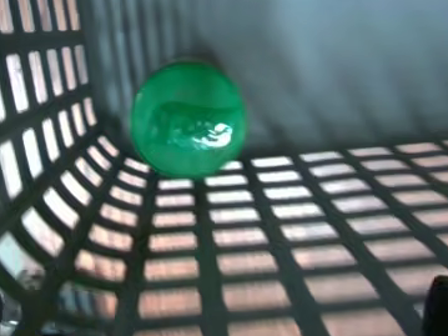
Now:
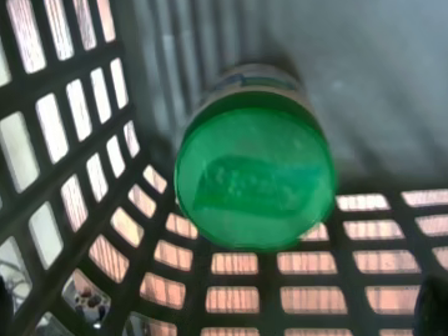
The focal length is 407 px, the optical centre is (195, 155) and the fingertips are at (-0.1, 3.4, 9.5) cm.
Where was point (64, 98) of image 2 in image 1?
[27, 62]
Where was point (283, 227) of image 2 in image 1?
[210, 156]
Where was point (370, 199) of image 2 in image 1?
[277, 159]
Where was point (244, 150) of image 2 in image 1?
[180, 98]
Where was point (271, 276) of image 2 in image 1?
[203, 205]
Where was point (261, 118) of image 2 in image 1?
[192, 73]
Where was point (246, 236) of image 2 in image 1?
[182, 165]
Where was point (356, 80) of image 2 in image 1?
[262, 70]
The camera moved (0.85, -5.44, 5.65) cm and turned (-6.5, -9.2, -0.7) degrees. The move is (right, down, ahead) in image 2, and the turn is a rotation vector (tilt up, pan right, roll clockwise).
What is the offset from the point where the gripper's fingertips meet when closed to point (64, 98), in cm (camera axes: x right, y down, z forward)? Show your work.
Match in image 1: (27, 62)
Lens distortion: small
Corrected for the turn = (27, 62) rotated by (6.5, 9.2, 0.7) degrees = (97, 16)
Shift in y = 16 - 98 = -82 px
Pixels from centre = 16 - 155 = -139 px
Depth = (focal length · move down - pixels from centre · move ahead) / shift = (407 · (-5.44) - (-139) · 5.65) / (-82) = (-2214.08 - (-785.35)) / (-82) = -1428.73 / (-82) = 17.4 cm
Right of the camera = (x - centre x) · depth / focal length = (64 - 195) · 17.4 / 407 = -5.6 cm
Down from the camera = (y - centre y) · depth / focal length = (98 - 155) · 17.4 / 407 = -2.4 cm
Offset = (right, down, depth) - fingertips = (-5.6, -2.4, 17.4) - (-0.1, 3.4, 9.5) = (-5.5, -5.8, 7.9) cm
If I closed now, would that point be between the fingertips? no
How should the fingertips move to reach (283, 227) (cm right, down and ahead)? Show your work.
Match in image 1: (210, 156)
Lens distortion: small
Corrected for the turn = (210, 156) rotated by (6.5, 9.2, 0.7) degrees = (277, 110)
Shift in y = 110 - 227 = -117 px
Pixels from centre = 110 - 155 = -45 px
Depth = (focal length · move down - pixels from centre · move ahead) / shift = (407 · (-5.44) - (-45) · 5.65) / (-117) = (-2214.08 - (-254.25)) / (-117) = -1959.83 / (-117) = 16.8 cm
Right of the camera = (x - centre x) · depth / focal length = (283 - 195) · 16.8 / 407 = 3.6 cm
Down from the camera = (y - centre y) · depth / focal length = (227 - 155) · 16.8 / 407 = 3.0 cm
Offset = (right, down, depth) - fingertips = (3.6, 3.0, 16.8) - (-0.1, 3.4, 9.5) = (3.7, -0.4, 7.3) cm
If I closed now, would that point be between the fingertips? no
